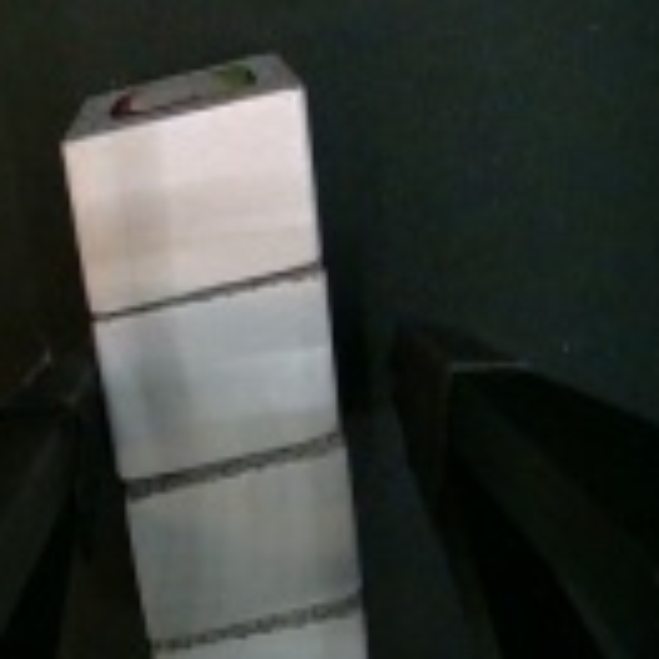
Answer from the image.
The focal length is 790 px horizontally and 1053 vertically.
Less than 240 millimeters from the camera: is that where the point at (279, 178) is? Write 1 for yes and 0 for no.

1

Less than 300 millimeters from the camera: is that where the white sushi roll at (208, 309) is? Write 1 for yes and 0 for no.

1

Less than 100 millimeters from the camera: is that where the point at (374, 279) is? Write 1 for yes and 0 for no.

0

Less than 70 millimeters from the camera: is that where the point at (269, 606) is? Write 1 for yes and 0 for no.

0

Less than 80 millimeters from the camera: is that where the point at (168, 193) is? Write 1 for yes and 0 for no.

0

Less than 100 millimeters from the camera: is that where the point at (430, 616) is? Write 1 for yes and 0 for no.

0

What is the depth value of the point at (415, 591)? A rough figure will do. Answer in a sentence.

It's 189 millimeters away.

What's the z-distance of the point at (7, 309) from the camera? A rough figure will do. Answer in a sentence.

It's about 158 millimeters away.

